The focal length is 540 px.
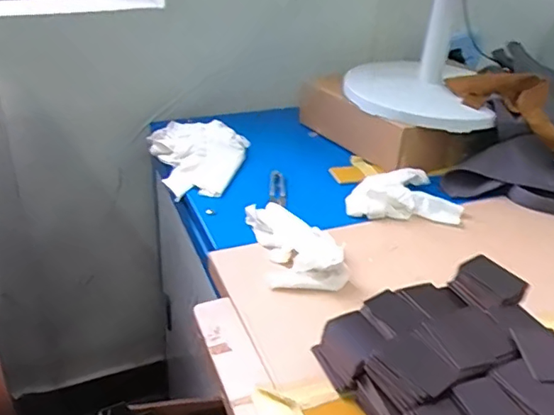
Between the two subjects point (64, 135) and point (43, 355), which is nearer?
point (64, 135)

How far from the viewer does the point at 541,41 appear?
1.367 m

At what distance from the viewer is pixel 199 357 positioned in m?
1.346

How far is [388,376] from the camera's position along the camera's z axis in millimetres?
438

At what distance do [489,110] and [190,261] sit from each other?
2.210 ft

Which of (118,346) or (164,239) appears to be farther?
(118,346)

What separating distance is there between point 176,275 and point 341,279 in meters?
0.629

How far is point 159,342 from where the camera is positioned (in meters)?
1.303

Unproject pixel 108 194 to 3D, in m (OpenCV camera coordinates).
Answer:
(-0.328, -0.026, 1.042)

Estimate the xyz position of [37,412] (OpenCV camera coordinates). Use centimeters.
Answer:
(-55.8, 47.7, 123.3)

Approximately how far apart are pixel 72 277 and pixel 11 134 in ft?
1.157

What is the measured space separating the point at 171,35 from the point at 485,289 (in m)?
0.817

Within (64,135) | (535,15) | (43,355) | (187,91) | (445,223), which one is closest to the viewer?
(445,223)

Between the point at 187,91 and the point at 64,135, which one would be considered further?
the point at 187,91

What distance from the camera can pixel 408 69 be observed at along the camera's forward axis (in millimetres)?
967

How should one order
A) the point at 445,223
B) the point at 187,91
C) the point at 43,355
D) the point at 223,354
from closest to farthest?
the point at 223,354 < the point at 445,223 < the point at 187,91 < the point at 43,355

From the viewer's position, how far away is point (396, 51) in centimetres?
124.1

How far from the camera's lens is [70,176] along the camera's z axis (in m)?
0.980

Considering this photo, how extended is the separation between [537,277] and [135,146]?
689 mm

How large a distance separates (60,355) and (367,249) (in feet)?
2.760

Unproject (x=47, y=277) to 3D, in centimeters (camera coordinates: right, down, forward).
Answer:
(-45.6, 13.8, 105.6)

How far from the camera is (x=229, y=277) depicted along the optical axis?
65.8 centimetres

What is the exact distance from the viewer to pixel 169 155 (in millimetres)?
869
